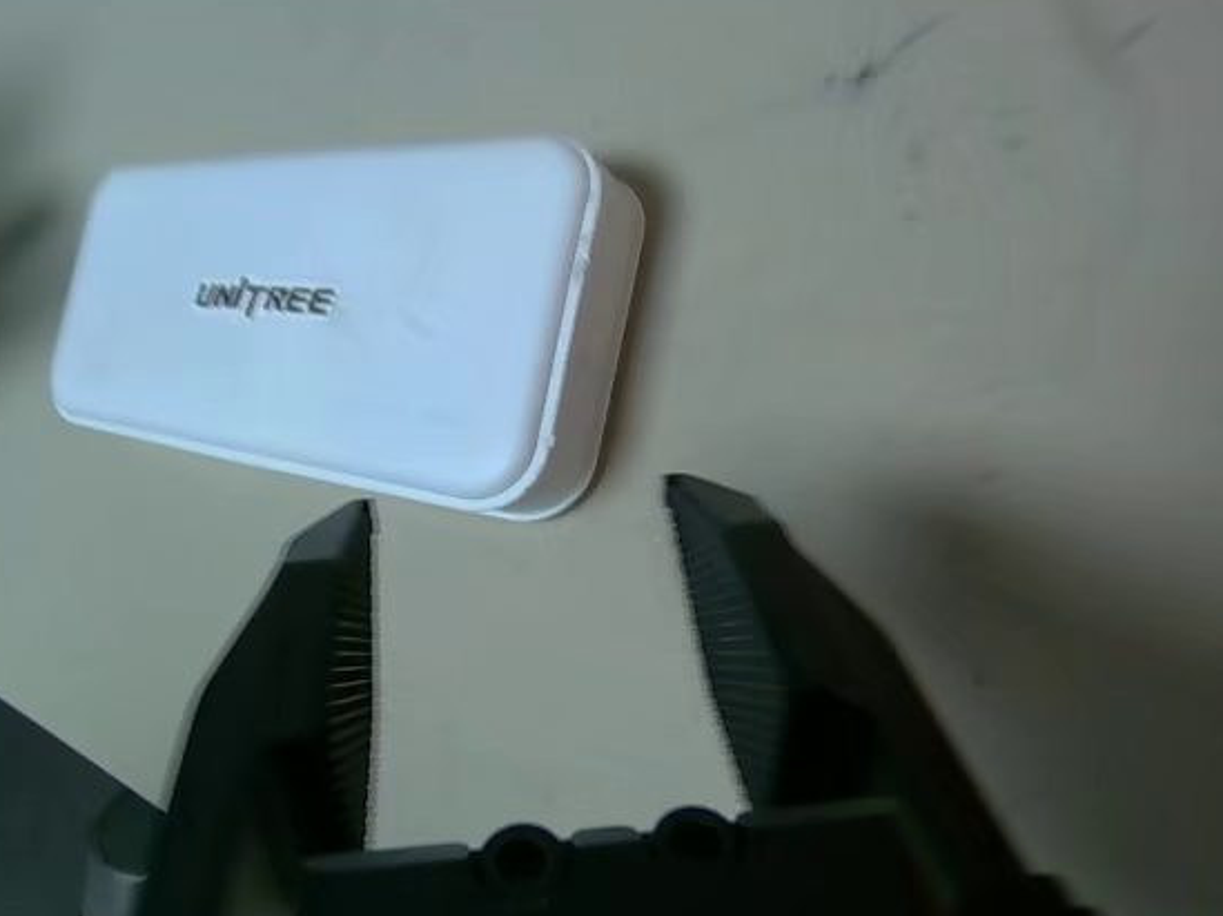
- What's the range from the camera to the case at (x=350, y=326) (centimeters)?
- 24.9 cm
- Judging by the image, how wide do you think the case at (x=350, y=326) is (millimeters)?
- 98 mm
